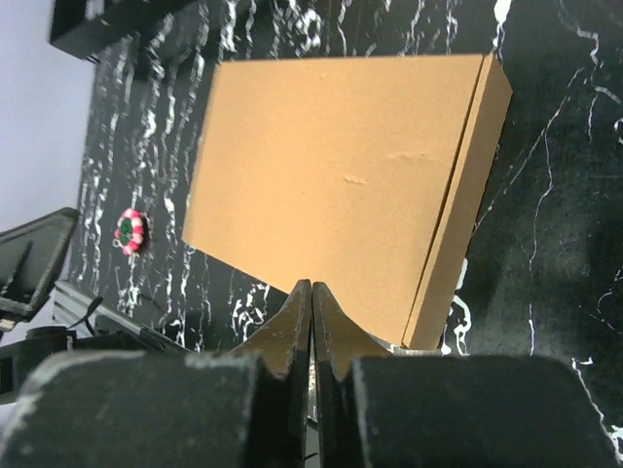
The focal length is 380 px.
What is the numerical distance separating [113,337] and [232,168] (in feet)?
1.143

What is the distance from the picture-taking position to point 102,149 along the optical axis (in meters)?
0.664

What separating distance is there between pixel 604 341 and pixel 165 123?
547mm

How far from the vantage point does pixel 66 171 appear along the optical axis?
0.713m

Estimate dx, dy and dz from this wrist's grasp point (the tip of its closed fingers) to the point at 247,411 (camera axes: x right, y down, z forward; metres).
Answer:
(-0.004, -0.004, -0.115)

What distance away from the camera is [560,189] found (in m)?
0.243

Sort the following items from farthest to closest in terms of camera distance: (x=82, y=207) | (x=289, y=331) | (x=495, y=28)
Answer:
1. (x=82, y=207)
2. (x=495, y=28)
3. (x=289, y=331)

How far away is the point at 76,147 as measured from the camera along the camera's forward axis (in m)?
0.718

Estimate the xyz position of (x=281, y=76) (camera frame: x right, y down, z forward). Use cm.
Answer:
(-2.8, -13.4, 31.5)

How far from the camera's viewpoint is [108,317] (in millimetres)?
598

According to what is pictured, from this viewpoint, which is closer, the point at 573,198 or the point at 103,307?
the point at 573,198

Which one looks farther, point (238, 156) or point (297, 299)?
point (238, 156)

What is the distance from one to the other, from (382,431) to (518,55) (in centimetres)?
30.6

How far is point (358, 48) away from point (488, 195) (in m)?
0.182

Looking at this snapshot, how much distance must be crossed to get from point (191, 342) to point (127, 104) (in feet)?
1.336

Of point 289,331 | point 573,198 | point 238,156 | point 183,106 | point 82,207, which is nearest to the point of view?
point 289,331

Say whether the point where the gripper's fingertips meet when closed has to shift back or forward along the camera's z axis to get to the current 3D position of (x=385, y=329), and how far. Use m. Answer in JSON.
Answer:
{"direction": "forward", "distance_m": 0.096}

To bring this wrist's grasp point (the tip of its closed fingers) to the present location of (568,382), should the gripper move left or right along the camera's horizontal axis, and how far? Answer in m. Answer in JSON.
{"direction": "right", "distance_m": 0.024}

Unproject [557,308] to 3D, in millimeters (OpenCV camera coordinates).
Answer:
(154, 45, 240)

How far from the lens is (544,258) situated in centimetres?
24.6

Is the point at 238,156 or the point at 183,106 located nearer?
the point at 238,156

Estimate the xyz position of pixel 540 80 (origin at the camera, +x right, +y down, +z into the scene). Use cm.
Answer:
(15.2, -10.6, 25.4)

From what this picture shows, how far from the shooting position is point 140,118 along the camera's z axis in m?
0.588

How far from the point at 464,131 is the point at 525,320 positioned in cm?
13.1

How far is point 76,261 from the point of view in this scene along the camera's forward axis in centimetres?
70.1

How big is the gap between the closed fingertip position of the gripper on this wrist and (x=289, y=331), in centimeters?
5.7

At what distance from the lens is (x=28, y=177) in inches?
26.46
